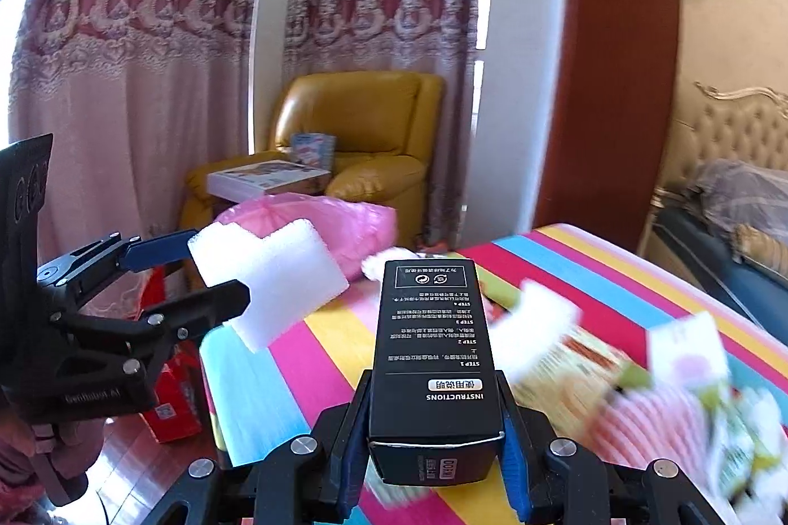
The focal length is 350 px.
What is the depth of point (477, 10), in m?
1.221
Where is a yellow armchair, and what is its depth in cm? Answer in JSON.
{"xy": [380, 118], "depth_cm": 138.6}
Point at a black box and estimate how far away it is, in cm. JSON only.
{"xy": [436, 426], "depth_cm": 8.8}
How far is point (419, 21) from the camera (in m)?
1.364
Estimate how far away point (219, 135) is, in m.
1.258
